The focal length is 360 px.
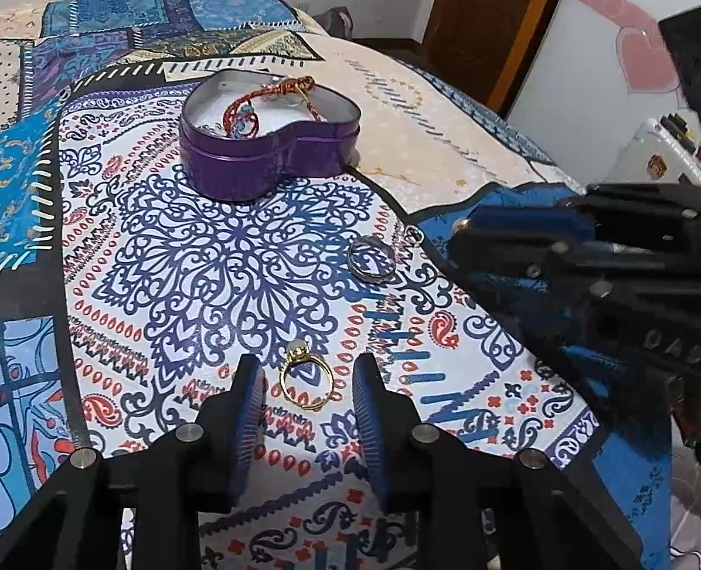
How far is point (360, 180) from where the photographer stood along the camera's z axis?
0.195m

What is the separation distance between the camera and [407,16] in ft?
5.673

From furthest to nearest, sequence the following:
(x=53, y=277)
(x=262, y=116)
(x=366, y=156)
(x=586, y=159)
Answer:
(x=586, y=159) > (x=366, y=156) > (x=262, y=116) > (x=53, y=277)

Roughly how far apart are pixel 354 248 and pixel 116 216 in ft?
0.391

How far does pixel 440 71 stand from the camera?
1.834 metres

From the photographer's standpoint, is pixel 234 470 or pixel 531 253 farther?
pixel 531 253

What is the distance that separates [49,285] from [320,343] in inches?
4.92

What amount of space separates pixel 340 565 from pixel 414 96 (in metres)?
0.336

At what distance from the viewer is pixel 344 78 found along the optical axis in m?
0.289

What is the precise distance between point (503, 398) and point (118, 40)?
670 millimetres

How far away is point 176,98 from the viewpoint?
0.211 meters

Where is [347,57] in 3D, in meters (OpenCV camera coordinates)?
(0.003, -0.236, 0.322)

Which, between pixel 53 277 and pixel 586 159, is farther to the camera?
pixel 586 159

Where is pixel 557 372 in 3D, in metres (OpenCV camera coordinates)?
(0.079, 0.033, 0.118)

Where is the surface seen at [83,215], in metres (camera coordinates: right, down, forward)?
(-0.139, -0.036, 0.148)

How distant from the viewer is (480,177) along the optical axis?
0.218 metres

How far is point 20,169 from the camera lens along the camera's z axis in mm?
153

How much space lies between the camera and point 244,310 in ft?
0.442

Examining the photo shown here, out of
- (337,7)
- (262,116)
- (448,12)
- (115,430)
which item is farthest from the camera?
(448,12)

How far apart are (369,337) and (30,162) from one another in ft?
0.764

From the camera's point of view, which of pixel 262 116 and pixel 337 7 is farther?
pixel 337 7

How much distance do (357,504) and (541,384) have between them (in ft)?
0.252

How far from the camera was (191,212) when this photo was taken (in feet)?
0.509
